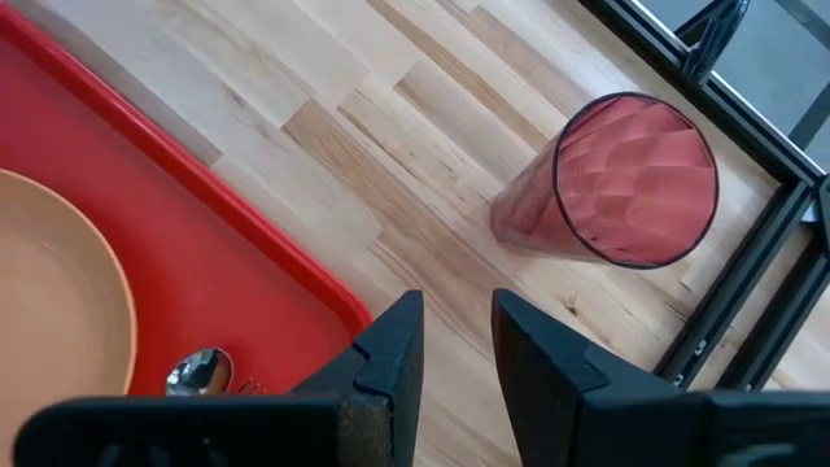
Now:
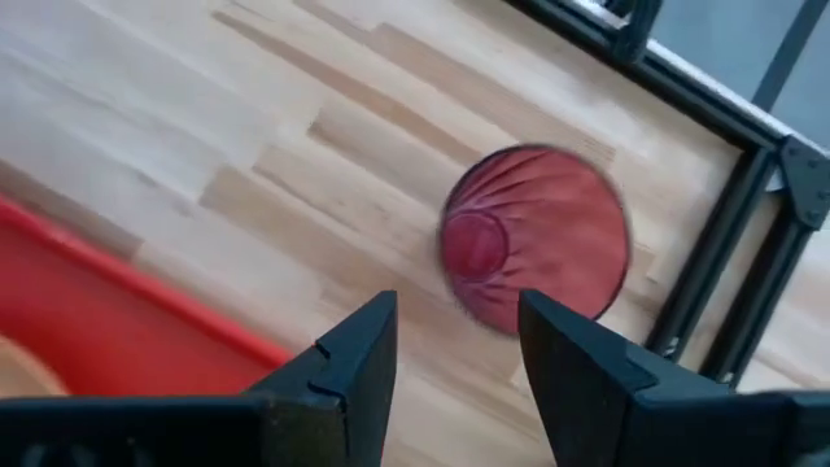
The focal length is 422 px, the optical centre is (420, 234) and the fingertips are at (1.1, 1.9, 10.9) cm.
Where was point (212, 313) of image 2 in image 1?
[274, 229]
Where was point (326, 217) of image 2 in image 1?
[396, 164]
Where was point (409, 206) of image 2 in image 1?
[476, 172]
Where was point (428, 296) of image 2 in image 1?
[480, 258]
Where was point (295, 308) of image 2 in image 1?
[350, 242]
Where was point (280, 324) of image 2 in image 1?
[334, 255]
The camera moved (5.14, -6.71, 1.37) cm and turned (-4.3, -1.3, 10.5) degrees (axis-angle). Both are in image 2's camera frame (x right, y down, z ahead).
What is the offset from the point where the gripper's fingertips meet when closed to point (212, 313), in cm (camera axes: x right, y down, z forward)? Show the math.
In image 1: (274, 229)
Lens distortion: small
Without the rotation = (274, 229) rotated by (4.3, 1.3, -10.5) degrees = (283, 223)
Parallax in y = 223 - 313 = -90 px
Pixels from centre = 223 - 234 = -11 px
Depth = (focal length * move down - pixels from centre * move ahead) / parallax = (422 * (-6.71) - (-11) * 1.37) / (-90) = (-2831.62 - (-15.07)) / (-90) = -2816.55 / (-90) = 31.3 cm
Right of the camera = (x - centre x) * depth / focal length = (212 - 420) * 31.3 / 422 = -15.4 cm
Down from the camera = (y - centre y) * depth / focal length = (313 - 234) * 31.3 / 422 = 5.9 cm
Offset = (right, down, depth) - fingertips = (-15.4, 5.9, 31.3) - (1.1, 1.9, 10.9) = (-16.5, 4.0, 20.4) cm
If I closed now, would that point be between the fingertips? no
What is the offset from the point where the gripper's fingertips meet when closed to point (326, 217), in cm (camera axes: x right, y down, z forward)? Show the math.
In image 1: (396, 164)
Lens distortion: small
Without the rotation = (396, 164) rotated by (4.3, 1.3, -10.5) degrees = (390, 136)
Parallax in y = 136 - 217 = -81 px
Pixels from centre = 136 - 234 = -98 px
Depth = (focal length * move down - pixels from centre * move ahead) / parallax = (422 * (-6.71) - (-98) * 1.37) / (-81) = (-2831.62 - (-134.26)) / (-81) = -2697.36 / (-81) = 33.3 cm
Right of the camera = (x - centre x) * depth / focal length = (326 - 420) * 33.3 / 422 = -7.4 cm
Down from the camera = (y - centre y) * depth / focal length = (217 - 234) * 33.3 / 422 = -1.3 cm
Offset = (right, down, depth) - fingertips = (-7.4, -1.3, 33.3) - (1.1, 1.9, 10.9) = (-8.5, -3.2, 22.4) cm
If I closed now, would that point be between the fingertips? no
